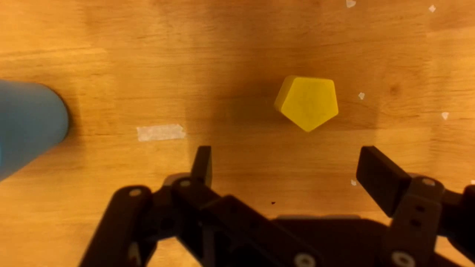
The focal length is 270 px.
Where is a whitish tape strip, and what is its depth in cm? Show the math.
Location: (160, 132)
Opposite edges: (137, 134), (185, 131)
Apparent span = √((185 − 137)² + (134 − 131)²) = 48 px
Real span ≈ 4.4 cm
Depth = focal length × real span / apparent span = 270 × 4.4 / 48 = 24.8 cm
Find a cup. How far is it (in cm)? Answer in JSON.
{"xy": [31, 118], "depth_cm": 18.7}
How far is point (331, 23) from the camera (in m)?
0.227
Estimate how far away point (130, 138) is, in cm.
24.9
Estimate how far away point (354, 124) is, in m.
0.243
